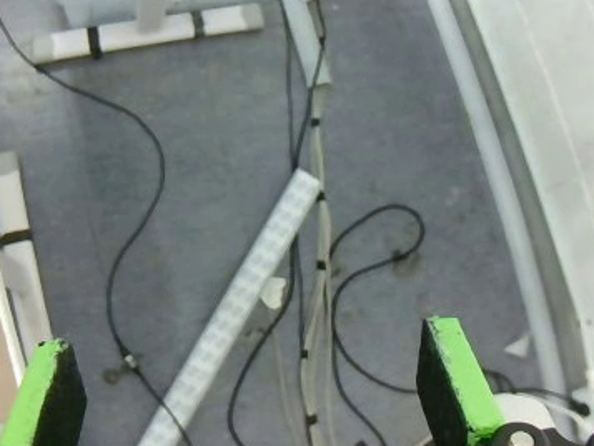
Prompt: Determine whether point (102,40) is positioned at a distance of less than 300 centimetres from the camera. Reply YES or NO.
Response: YES.

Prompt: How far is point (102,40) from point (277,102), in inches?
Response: About 16 inches, straight-line.

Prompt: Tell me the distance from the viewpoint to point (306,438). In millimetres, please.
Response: Roughly 1171 millimetres.

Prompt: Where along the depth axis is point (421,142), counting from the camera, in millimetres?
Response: It's about 1349 millimetres away.

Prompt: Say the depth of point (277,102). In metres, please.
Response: Around 1.28 metres.

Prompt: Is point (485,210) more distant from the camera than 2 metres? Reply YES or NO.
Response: NO.

